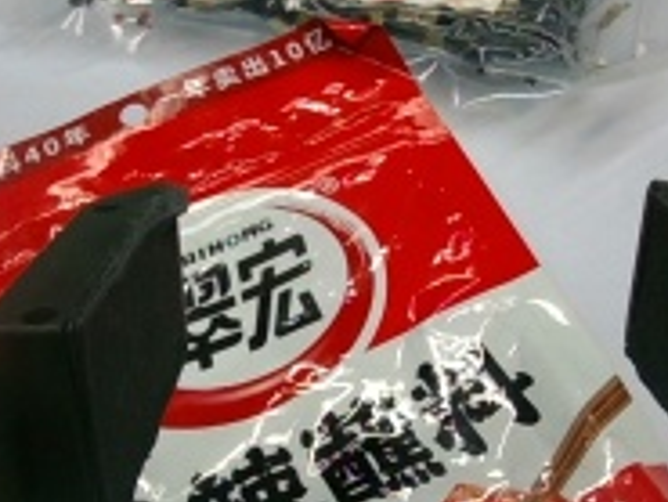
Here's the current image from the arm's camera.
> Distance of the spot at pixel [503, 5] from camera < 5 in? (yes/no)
No
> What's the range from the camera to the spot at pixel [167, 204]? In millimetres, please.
105 mm
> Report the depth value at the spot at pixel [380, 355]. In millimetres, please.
194 mm
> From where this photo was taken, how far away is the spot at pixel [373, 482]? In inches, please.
6.8 in
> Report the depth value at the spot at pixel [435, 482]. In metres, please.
0.171 m
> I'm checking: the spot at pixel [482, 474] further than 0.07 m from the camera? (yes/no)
Yes
